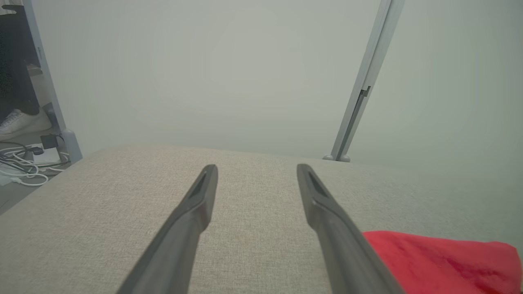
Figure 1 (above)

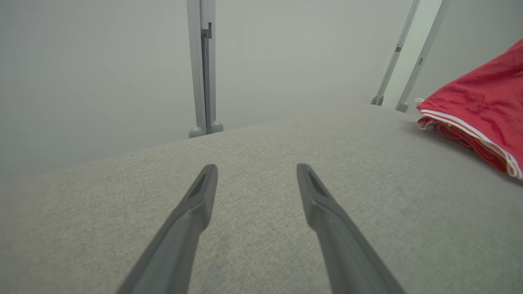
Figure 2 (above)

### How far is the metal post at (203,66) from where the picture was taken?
around 54.5 cm

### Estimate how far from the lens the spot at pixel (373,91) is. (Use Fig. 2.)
around 111.4 cm

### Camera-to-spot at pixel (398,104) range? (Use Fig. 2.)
around 113.8 cm

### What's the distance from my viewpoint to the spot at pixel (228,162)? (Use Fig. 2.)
around 23.3 cm

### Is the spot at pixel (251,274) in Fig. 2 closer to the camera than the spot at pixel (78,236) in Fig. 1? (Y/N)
Y

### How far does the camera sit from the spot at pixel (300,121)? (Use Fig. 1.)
around 72.0 cm

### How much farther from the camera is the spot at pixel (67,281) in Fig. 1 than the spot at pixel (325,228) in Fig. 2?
9.6 cm

